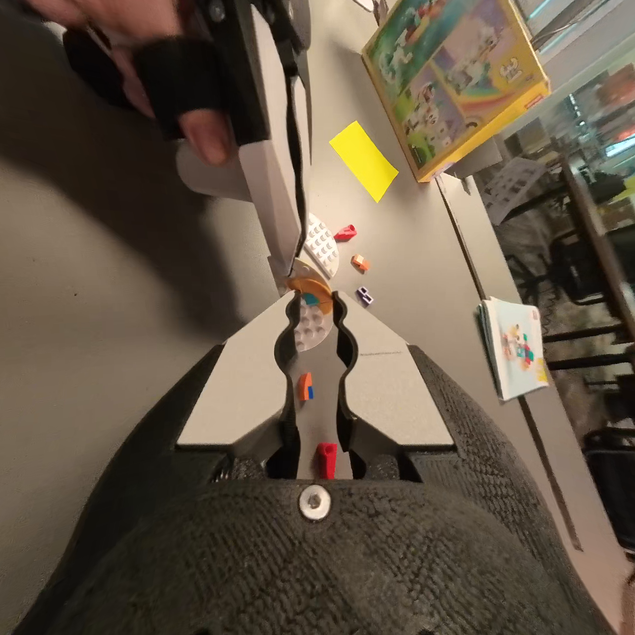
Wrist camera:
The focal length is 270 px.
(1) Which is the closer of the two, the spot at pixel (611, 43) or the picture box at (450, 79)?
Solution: picture box at (450, 79)
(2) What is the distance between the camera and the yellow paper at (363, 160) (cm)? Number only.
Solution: 30
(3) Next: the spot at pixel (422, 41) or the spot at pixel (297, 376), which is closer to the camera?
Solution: spot at pixel (297, 376)
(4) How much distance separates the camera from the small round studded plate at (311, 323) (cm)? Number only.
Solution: 16
